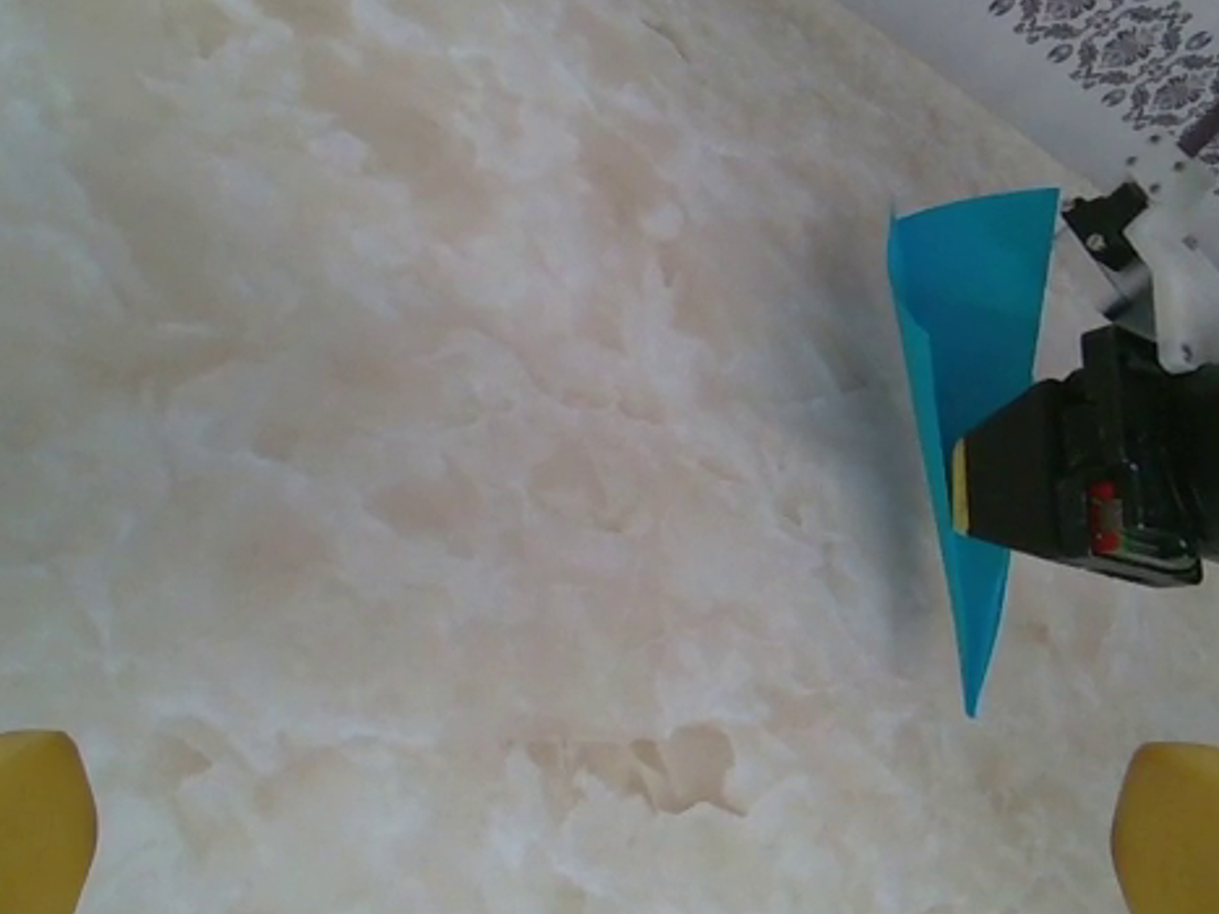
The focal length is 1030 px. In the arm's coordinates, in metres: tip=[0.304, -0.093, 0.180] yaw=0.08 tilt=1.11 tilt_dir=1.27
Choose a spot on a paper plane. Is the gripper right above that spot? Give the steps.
Paper plane: at (972, 343)
Going straight down, the gripper lands at: (105, 906)
Error right in the picture ~ 0.249 m
Error up in the picture ~ 0.205 m
Picture right, in the arm's axes = (cos(yaw), sin(yaw)) = (cos(0.08), sin(0.08)) = (0.997, 0.080)
Picture up, in the arm's axes = (-sin(yaw), cos(yaw)) = (-0.080, 0.997)
Move = error right * picture right + error up * picture up = 0.249 * (0.997, 0.080) + 0.205 * (-0.080, 0.997) = (0.232, 0.224) m
New position = tip + move = (0.304, -0.093) + (0.232, 0.224) = (0.536, 0.131) m
Distance to move = sqrt(0.232**2 + 0.224**2) = 0.322 m
Lined up (within 0.02 m)? 0.322 >= 0.02, so no
